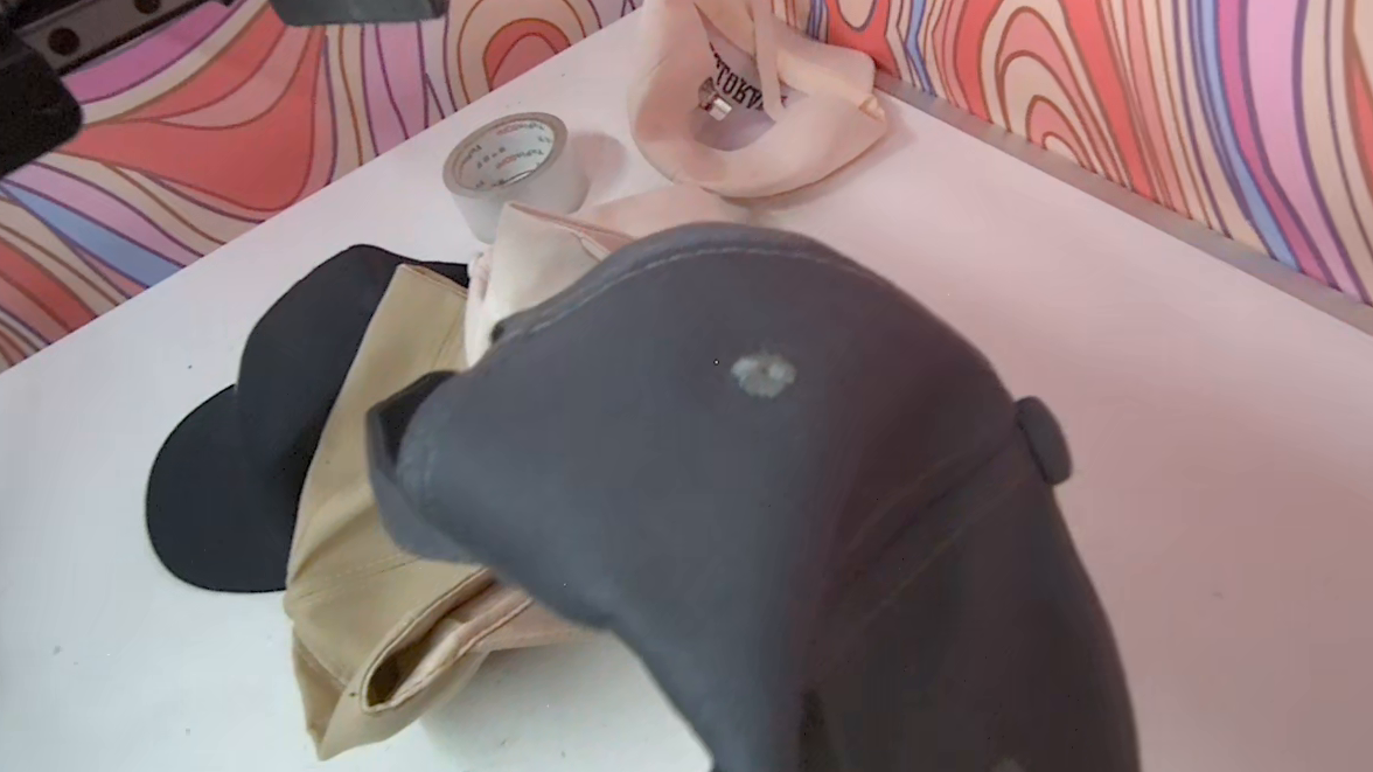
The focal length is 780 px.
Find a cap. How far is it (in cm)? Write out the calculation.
Location: (260, 430)
Edges: (194, 584), (326, 260)
Apparent span = √((326 − 194)² + (584 − 260)²) = 350 px
Real span ≈ 18.9 cm
Depth = focal length × real span ÷ apparent span = 780 × 18.9 ÷ 350 = 42.1 cm
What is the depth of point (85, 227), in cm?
64.6
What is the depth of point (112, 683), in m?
0.41
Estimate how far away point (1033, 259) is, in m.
0.51
